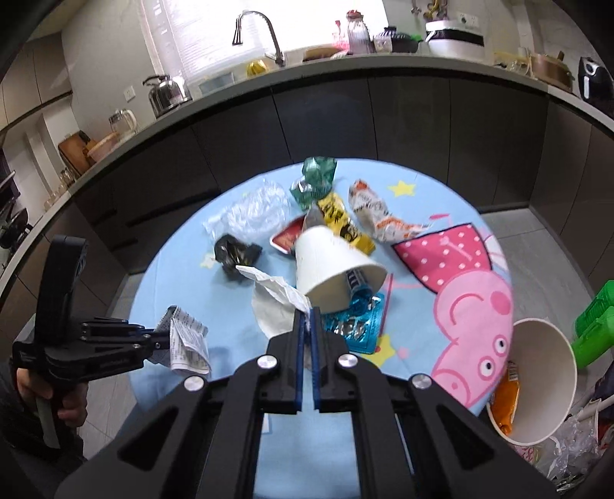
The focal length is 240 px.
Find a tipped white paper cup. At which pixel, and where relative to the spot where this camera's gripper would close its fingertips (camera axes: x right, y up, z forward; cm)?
[330,265], offset (1.8, 2.8, 6.6)

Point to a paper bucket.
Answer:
[537, 376]

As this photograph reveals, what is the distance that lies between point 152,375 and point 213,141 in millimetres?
850

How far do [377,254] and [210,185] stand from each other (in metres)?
0.886

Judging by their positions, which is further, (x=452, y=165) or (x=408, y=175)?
(x=452, y=165)

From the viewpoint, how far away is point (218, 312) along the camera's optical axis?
267mm

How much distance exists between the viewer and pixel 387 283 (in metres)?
0.243

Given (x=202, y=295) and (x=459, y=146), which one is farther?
(x=459, y=146)

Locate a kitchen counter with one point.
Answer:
(345, 73)

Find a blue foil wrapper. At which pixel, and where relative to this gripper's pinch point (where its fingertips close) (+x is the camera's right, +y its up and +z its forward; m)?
(357, 323), offset (0.044, -0.025, 0.077)

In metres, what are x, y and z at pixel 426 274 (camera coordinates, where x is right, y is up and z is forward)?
(0.131, -0.021, 0.236)

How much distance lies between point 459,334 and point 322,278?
14.1 cm

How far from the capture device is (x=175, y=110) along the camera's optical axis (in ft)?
2.230

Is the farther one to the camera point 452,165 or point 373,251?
point 452,165

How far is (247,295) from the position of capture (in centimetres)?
27.7

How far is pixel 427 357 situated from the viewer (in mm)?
175

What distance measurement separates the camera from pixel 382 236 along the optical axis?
25.6 centimetres

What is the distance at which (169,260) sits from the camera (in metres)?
0.370

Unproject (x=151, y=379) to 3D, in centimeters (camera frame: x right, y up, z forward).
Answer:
(-18.9, -14.9, 21.0)

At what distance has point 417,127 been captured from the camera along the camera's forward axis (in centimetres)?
74.9

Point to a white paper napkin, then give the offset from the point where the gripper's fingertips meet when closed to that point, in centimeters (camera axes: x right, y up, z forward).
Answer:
(274, 303), offset (-2.2, 0.5, 1.9)

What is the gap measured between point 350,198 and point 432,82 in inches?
29.63
